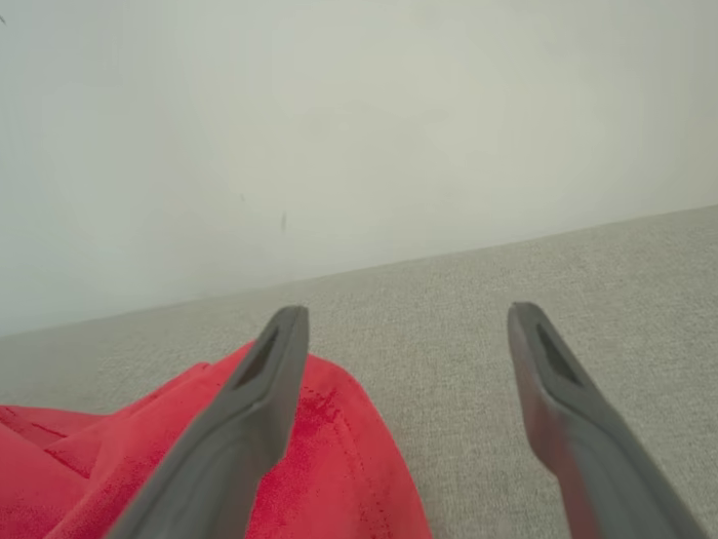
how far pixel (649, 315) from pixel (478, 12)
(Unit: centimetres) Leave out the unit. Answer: 31.6
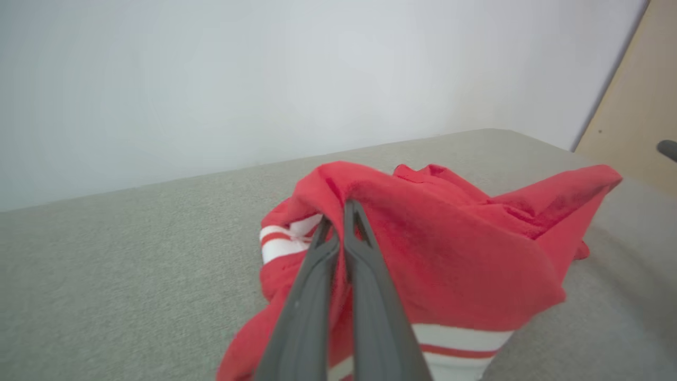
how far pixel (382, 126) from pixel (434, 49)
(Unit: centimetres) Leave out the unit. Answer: 20.6
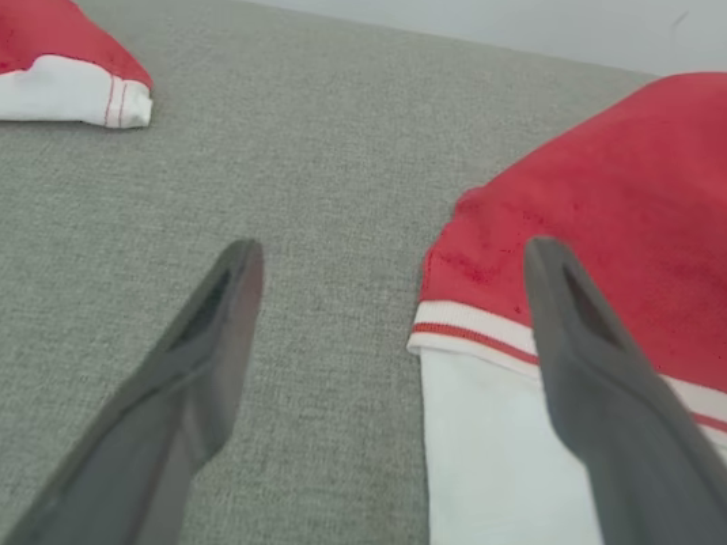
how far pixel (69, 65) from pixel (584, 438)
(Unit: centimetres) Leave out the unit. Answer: 25.6
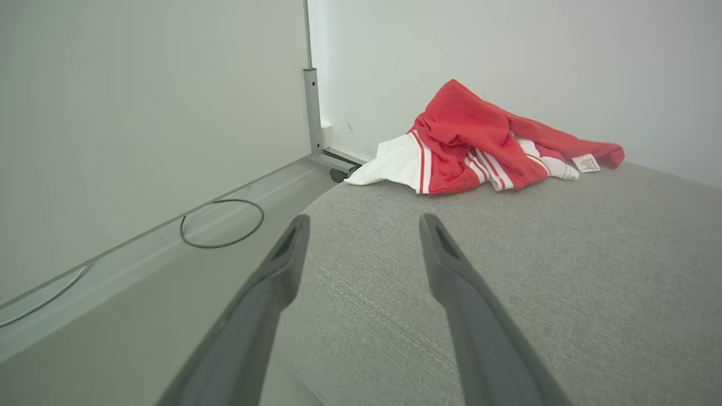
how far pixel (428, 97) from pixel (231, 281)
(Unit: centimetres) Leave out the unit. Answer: 71.2
